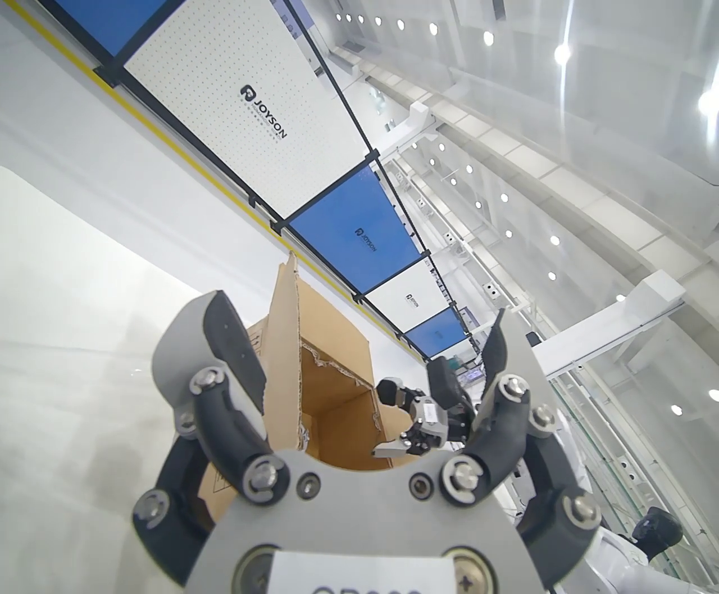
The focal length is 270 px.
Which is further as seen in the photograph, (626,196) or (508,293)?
(508,293)

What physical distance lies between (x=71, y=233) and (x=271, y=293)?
1510 millimetres

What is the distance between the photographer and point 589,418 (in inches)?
312.33

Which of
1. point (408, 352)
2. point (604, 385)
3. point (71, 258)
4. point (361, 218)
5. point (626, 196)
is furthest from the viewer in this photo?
point (604, 385)

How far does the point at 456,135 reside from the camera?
31.725ft

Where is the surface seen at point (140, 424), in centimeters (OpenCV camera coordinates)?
(-27.5, 15.4, 31.0)

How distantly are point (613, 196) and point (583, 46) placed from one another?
345.5 cm

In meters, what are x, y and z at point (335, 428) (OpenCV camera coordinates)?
(-0.066, 0.279, 0.566)

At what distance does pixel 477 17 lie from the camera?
274.26 inches

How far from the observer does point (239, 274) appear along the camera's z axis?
1.629 meters

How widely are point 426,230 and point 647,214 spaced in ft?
19.126

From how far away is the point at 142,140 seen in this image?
145.0 centimetres

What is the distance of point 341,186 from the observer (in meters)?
2.337

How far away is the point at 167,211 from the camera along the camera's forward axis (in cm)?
136.2

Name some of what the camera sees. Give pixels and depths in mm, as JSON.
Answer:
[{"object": "box", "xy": [331, 360], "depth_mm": 493}]

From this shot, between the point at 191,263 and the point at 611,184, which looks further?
the point at 611,184

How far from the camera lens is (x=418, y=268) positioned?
3.361 m

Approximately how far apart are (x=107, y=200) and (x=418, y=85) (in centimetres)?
1159.6
